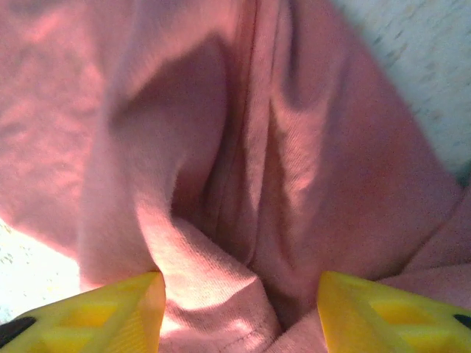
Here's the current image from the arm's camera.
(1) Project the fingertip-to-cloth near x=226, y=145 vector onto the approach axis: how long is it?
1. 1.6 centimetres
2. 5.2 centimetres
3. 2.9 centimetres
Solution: 2.
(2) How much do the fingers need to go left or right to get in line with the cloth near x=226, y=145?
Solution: 0.6 centimetres to the left
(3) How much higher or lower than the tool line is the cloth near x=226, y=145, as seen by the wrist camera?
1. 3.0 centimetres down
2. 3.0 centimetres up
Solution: 2.
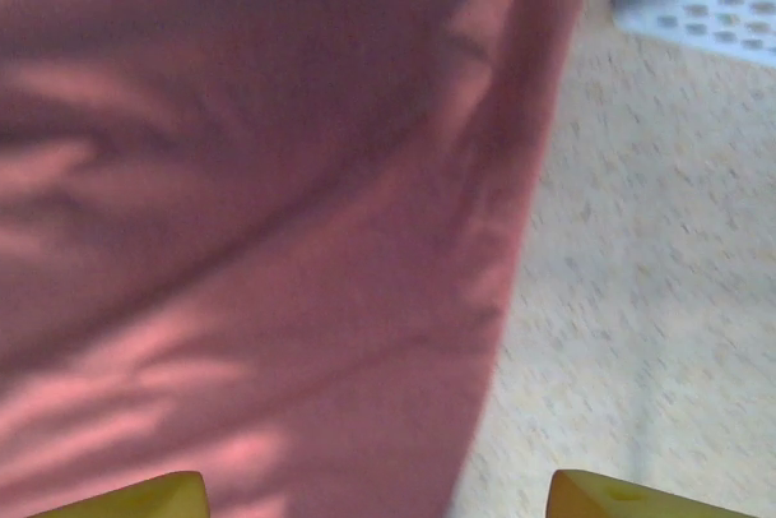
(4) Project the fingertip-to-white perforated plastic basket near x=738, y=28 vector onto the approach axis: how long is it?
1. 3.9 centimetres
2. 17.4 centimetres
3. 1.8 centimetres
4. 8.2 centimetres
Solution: 2.
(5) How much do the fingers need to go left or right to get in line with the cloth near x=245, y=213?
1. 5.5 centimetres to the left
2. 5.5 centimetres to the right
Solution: 1.
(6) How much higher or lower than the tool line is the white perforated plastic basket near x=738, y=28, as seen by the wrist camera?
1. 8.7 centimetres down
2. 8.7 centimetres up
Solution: 2.
